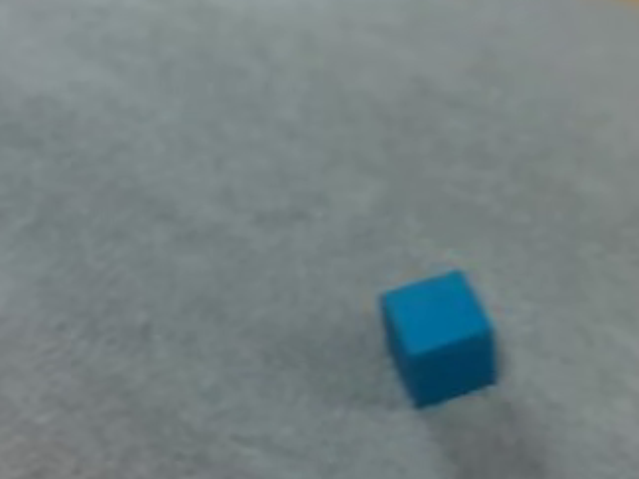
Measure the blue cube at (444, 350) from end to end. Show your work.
Actual span ≈ 5.4 cm
Endpoints: (421, 280), (459, 394)
Span in pixels = √((459 − 421)² + (394 − 280)²) = 120 px
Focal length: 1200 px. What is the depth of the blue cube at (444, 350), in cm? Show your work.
Distance from the camera = focal length × actual span ÷ span in pixels = 1200 × 5.4 ÷ 120 = 54.0 cm
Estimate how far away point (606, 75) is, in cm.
70.0
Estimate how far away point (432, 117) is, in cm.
67.8
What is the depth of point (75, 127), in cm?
67.8
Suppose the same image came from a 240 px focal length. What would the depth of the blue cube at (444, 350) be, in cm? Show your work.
Distance from the camera = focal length × actual span ÷ span in pixels = 240 × 5.4 ÷ 120 = 10.8 cm
